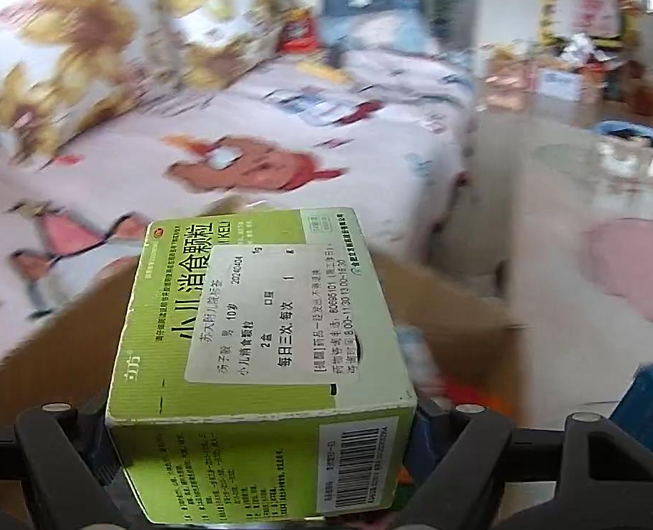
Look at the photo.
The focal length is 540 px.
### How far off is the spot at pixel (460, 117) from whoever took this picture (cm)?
112.0cm, roughly.

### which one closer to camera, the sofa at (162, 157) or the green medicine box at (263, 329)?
The green medicine box is the nearer one.

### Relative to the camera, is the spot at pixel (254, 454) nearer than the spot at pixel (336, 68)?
yes

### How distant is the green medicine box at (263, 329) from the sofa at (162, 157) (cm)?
approx 64.2cm

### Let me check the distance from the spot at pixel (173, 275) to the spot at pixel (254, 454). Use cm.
Just about 4.9cm.

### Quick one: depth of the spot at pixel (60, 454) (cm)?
Looks like 7.4cm.

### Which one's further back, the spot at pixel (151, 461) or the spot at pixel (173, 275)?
The spot at pixel (173, 275), I'd say.

